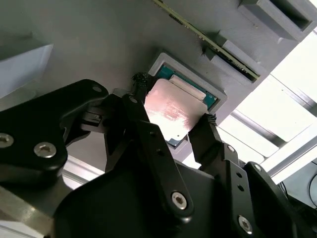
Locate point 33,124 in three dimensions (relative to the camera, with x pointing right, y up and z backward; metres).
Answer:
(-0.044, -0.003, -0.069)

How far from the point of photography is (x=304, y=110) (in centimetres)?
16.3

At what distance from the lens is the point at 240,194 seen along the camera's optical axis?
3.13 inches

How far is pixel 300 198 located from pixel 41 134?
1.606 metres

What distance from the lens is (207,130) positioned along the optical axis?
0.134 metres

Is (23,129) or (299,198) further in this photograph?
(299,198)

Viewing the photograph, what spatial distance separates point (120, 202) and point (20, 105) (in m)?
0.052

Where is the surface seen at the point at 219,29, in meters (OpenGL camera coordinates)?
(0.041, 0.058, -0.129)

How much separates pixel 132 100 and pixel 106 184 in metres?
0.056

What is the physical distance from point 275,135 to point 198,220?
0.148 meters

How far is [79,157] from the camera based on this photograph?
0.194 meters

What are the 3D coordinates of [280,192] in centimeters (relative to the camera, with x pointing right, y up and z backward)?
(6.1, -3.7, -9.7)

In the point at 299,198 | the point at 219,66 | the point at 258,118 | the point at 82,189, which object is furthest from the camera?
the point at 299,198

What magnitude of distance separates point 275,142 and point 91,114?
16.8 cm

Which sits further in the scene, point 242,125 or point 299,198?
point 299,198

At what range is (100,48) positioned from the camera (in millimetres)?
139

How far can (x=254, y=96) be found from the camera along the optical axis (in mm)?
158

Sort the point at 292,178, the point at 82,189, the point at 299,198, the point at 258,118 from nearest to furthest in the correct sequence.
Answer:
the point at 82,189
the point at 258,118
the point at 292,178
the point at 299,198

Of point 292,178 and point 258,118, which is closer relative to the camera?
point 258,118

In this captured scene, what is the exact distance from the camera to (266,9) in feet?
0.333

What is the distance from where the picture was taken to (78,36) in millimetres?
136

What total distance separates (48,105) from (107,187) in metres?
0.043

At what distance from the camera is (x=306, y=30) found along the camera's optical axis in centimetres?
10.5
